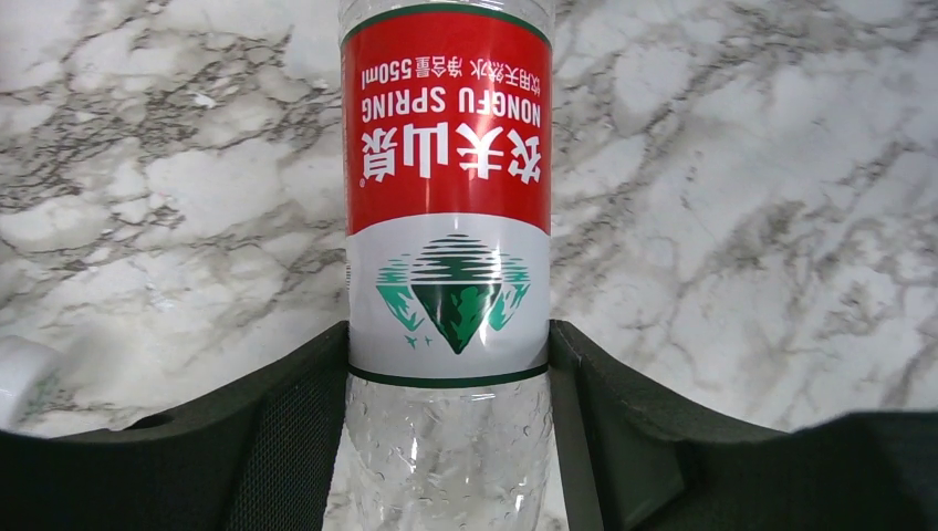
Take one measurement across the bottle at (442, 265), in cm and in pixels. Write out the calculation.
Actual span ≈ 5.2 cm
Opposite edges: (347, 265), (549, 265)
Span in pixels = 549 - 347 = 202 px
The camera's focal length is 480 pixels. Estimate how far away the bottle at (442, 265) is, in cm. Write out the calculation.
Distance = focal length · actual span / span in pixels = 480 · 5.2 / 202 = 12.4 cm
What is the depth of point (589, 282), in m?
0.291
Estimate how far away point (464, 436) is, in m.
0.116
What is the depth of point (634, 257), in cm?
30.3
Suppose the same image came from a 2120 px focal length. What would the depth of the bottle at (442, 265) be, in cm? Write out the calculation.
Distance = focal length · actual span / span in pixels = 2120 · 5.2 / 202 = 54.6 cm
